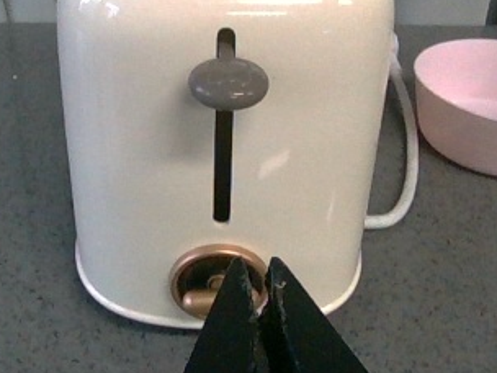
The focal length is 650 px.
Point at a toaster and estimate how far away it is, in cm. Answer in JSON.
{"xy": [226, 59], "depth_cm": 19.7}
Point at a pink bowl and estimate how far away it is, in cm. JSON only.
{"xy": [481, 120], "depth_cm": 36.2}
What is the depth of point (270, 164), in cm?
23.0
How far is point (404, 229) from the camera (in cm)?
34.7
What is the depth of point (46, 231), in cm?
34.8
